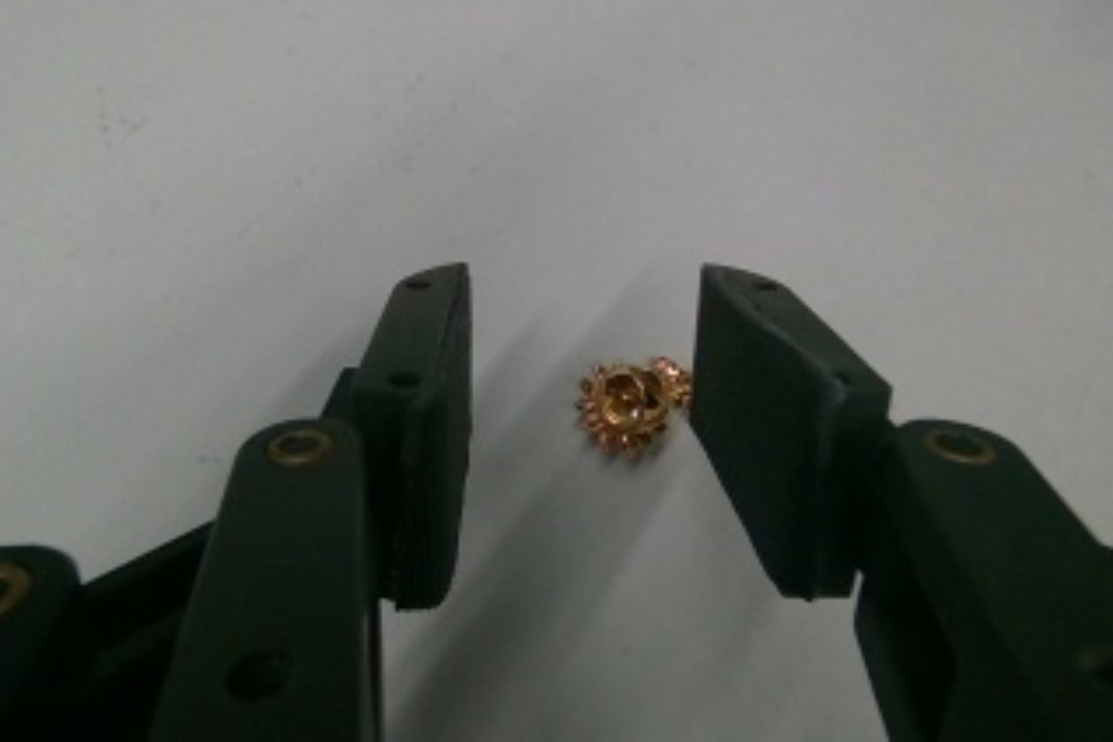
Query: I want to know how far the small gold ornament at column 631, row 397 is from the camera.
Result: It's about 12 centimeters away.
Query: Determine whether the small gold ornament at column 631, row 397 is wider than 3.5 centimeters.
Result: No
